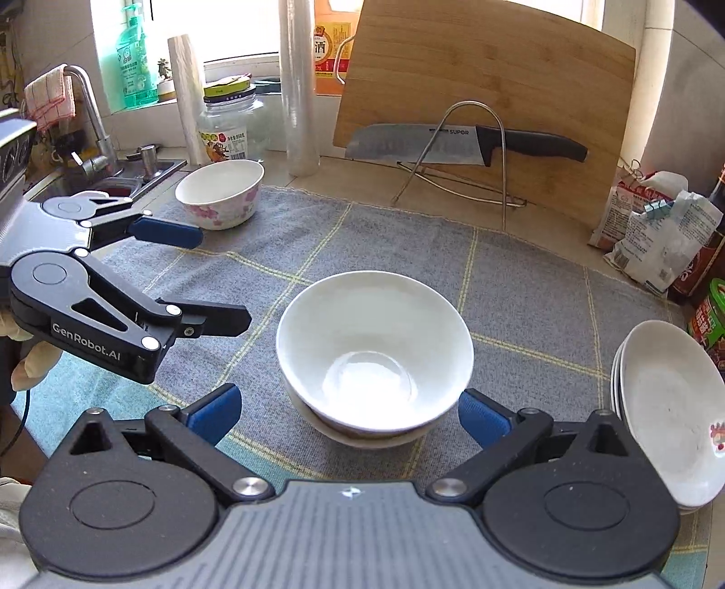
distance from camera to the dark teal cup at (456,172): Not in frame
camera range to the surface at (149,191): 0.466 meters
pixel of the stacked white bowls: (374,358)
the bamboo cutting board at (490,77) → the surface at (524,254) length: 0.213 meters
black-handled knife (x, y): (462,143)
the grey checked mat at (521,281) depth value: 0.318 meters
